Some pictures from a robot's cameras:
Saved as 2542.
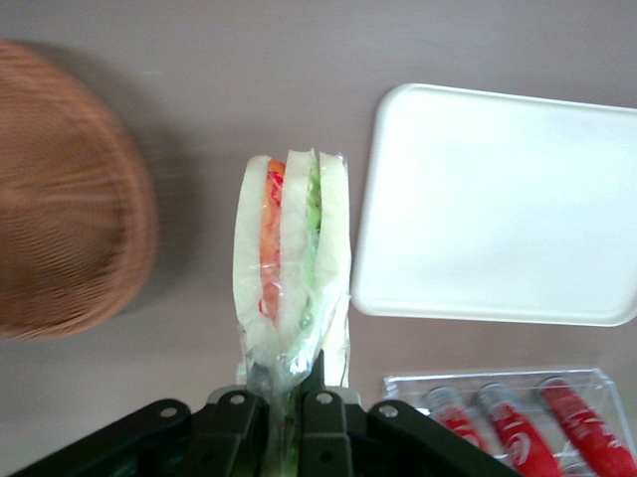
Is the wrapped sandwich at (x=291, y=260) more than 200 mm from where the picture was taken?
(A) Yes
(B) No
(B)
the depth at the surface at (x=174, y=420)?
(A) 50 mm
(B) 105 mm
(B)
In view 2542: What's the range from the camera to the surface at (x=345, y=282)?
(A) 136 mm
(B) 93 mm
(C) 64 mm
(A)
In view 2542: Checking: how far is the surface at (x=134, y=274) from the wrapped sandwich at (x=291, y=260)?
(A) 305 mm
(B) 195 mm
(A)
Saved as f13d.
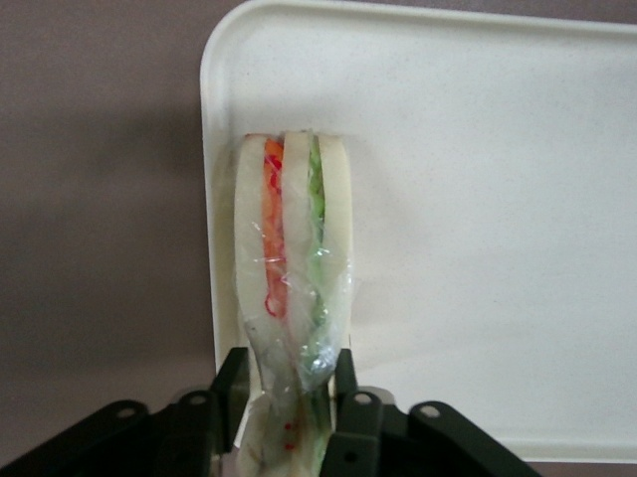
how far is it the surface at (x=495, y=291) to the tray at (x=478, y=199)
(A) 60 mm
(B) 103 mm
(A)
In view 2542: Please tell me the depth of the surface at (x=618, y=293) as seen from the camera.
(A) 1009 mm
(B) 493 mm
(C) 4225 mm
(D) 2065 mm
(B)
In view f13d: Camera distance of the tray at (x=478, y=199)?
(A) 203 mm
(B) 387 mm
(A)
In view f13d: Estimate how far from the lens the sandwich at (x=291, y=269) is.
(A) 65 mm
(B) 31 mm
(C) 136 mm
(C)
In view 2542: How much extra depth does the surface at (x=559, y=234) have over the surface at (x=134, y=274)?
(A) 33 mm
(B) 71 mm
(B)
